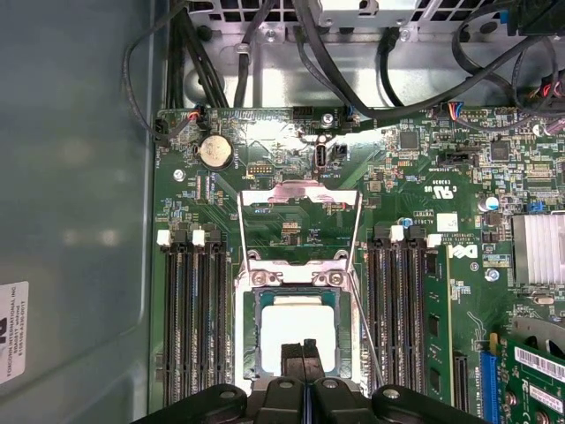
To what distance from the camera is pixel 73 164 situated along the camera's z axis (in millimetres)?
142

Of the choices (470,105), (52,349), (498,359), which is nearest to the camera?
(52,349)

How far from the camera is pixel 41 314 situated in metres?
0.12

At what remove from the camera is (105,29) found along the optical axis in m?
0.17

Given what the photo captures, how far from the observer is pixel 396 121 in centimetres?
22.5

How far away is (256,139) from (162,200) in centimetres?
7.1

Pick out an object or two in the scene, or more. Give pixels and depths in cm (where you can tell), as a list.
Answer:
- cpu cover (298, 189)
- slanted rod (369, 341): 21.1 cm
- green motherboard (410, 186): 22.1 cm

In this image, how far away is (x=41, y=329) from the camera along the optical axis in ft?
0.40

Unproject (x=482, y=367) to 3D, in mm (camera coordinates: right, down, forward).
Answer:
(122, 92, 209)

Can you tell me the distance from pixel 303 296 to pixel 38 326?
132 millimetres

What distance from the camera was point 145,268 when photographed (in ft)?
0.69

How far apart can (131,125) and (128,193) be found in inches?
1.49

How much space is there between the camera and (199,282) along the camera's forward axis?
0.700 ft

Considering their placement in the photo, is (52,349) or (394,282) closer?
(52,349)

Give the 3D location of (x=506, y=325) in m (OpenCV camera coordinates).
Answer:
(0.138, 0.067, 0.213)

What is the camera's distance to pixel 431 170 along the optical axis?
22.2cm

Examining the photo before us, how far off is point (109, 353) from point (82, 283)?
0.04 m

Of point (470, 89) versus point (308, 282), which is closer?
point (308, 282)
